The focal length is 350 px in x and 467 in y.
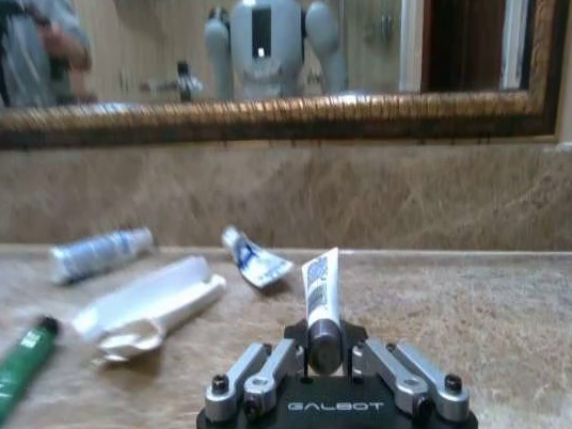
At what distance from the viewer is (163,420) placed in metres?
0.261

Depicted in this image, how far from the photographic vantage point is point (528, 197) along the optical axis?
490 millimetres

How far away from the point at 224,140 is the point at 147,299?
245 mm

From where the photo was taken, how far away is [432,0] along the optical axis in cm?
127.6

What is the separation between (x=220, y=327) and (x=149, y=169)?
0.965 ft

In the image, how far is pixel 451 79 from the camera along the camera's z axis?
1.292 metres

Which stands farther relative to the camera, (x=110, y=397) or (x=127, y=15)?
(x=127, y=15)

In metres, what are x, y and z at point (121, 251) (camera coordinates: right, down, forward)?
(-0.246, 0.042, 0.532)

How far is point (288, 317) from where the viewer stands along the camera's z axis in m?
0.382

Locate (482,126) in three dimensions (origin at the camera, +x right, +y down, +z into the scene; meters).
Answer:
(0.284, -0.095, 0.484)

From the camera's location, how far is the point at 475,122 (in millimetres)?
483

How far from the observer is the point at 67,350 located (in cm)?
35.0

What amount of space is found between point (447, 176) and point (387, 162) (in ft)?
0.295

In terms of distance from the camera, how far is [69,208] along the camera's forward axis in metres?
0.611

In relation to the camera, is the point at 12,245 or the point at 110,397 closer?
the point at 110,397

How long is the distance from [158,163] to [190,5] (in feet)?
6.863

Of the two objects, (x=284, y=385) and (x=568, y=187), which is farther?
(x=568, y=187)

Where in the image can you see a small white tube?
(322, 285)
